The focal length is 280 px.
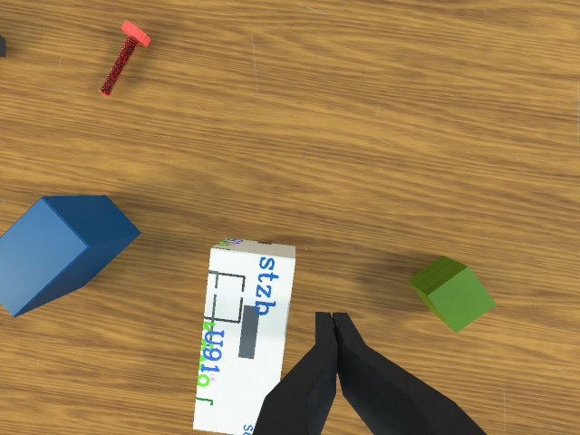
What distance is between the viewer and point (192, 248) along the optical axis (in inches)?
7.08

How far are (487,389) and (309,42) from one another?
0.809 ft

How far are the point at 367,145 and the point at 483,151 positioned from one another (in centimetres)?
7.0

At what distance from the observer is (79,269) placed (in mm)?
150

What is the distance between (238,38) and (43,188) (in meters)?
0.154

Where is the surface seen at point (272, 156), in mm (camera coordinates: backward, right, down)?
(-173, -11, -38)

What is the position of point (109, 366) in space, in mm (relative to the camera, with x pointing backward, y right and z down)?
(-188, -121, 100)

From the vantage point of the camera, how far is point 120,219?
0.171 m

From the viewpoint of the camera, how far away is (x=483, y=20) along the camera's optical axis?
16.4 centimetres

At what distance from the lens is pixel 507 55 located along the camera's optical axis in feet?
0.543

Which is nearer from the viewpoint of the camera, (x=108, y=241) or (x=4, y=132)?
(x=108, y=241)

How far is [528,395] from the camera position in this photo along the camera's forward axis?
0.604ft

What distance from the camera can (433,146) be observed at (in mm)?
171

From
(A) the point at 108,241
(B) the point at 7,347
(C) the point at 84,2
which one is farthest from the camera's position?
(B) the point at 7,347

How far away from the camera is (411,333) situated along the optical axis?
0.182 m

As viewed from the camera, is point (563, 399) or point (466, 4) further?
point (563, 399)

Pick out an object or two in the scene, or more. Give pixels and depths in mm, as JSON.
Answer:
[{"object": "box", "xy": [242, 333], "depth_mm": 148}, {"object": "cube", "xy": [452, 293], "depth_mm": 152}, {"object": "bolt", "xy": [125, 54], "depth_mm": 161}, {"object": "block", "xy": [59, 248], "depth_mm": 134}]

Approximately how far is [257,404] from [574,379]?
0.204 metres
